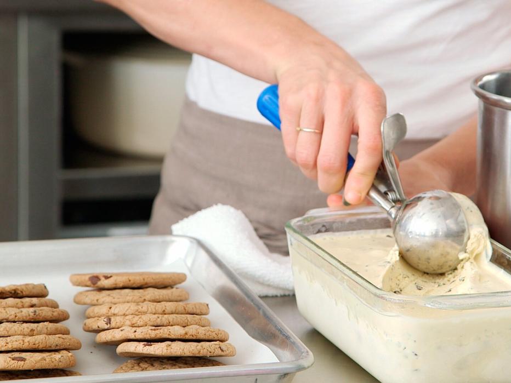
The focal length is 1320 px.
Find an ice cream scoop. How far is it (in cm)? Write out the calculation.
Location: (413, 216)
Edge pixels: (272, 85), (459, 261)
Size in pixels = sqrt((459 - 272)^2 + (261 - 85)^2) = 257 px
True size ≈ 20.2 cm
Depth = focal length * true size / size in pixels = 1320 * 20.2 / 257 = 103.8 cm
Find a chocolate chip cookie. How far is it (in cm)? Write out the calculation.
Location: (161, 335)
Edge pixels: (97, 336), (227, 333)
Size in pixels = sqrt((227 - 97)^2 + (336 - 333)^2) = 130 px
True size ≈ 9.6 cm
Depth = focal length * true size / size in pixels = 1320 * 9.6 / 130 = 97.5 cm
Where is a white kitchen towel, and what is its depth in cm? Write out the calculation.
Location: (239, 249)
Edge pixels: (194, 213), (293, 291)
Size in pixels = sqrt((293 - 194)^2 + (291 - 213)^2) = 126 px
True size ≈ 11.1 cm
Depth = focal length * true size / size in pixels = 1320 * 11.1 / 126 = 116.3 cm
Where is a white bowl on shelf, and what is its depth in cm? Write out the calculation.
Location: (127, 96)
Edge pixels: (70, 107), (183, 87)
Size in pixels = sqrt((183 - 70)^2 + (107 - 87)^2) = 115 px
True size ≈ 19.3 cm
Depth = focal length * true size / size in pixels = 1320 * 19.3 / 115 = 221.5 cm
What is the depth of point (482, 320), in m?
0.922
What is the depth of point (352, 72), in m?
1.102
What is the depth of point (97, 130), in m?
2.262
